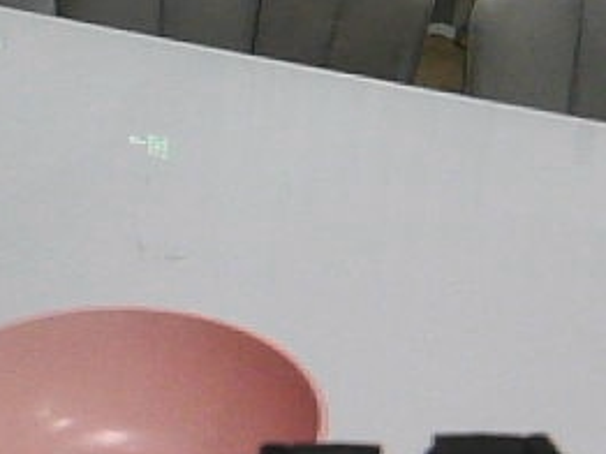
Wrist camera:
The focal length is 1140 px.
**From where this photo was taken, how far away is point (86, 130)?**
Approximately 768 mm.

**Please tell me the depth of point (225, 381) as seen from the camera.**
Approximately 429 mm.

**What distance separates point (271, 31) from the camera?**
Approximately 1496 mm.

**How far does point (213, 323) lie from the point of view of this shot?**
Approximately 429 mm.

**How much distance lies between point (213, 323) and point (68, 10), point to point?**
Approximately 1105 mm.

**I'd like the distance from the camera to point (68, 10).**
Approximately 1458 mm.

**which is nearer, point (165, 31) or point (186, 66)**
Point (186, 66).

